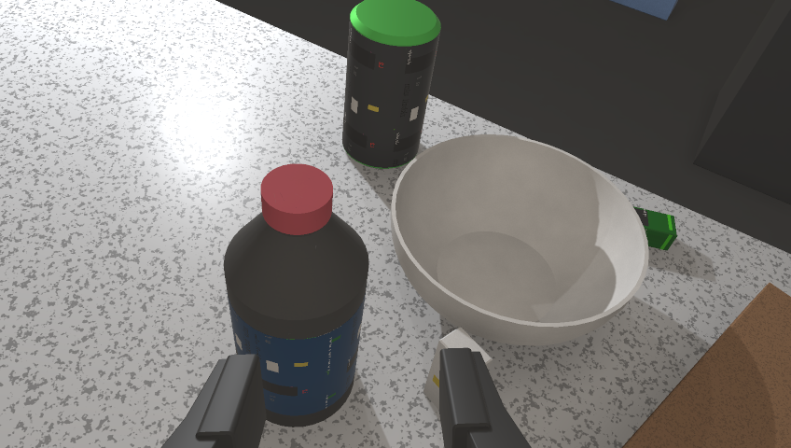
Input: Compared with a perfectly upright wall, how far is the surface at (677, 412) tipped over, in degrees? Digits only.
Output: 90
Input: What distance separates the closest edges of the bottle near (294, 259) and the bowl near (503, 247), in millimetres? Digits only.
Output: 37
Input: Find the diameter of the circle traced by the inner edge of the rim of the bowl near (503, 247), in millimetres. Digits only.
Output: 159
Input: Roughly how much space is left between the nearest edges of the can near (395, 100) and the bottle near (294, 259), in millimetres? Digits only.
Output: 158
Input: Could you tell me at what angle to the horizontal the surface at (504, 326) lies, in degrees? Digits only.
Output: 87
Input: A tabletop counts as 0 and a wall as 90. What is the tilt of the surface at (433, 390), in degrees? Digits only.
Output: 90
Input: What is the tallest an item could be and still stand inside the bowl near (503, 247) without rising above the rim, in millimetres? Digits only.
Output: 62
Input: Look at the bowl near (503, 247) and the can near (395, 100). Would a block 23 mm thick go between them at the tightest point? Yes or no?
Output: yes
